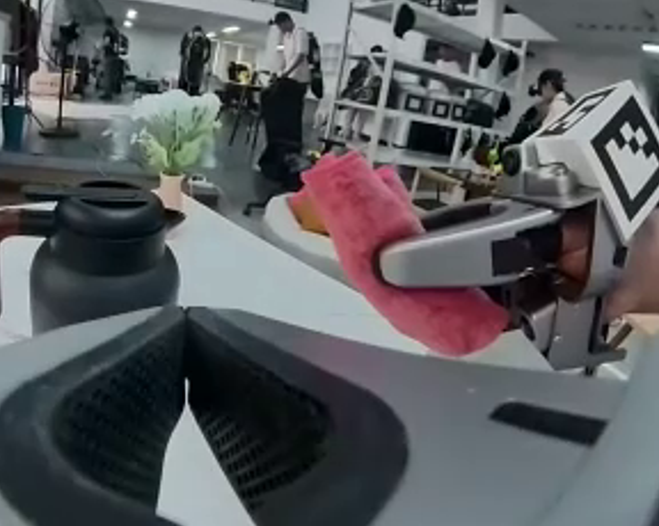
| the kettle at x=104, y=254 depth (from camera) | 22 cm |
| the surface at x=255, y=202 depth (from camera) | 285 cm |
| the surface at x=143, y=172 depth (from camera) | 236 cm |
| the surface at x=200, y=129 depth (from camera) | 58 cm |
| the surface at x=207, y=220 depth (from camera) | 76 cm |
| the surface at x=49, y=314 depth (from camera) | 22 cm |
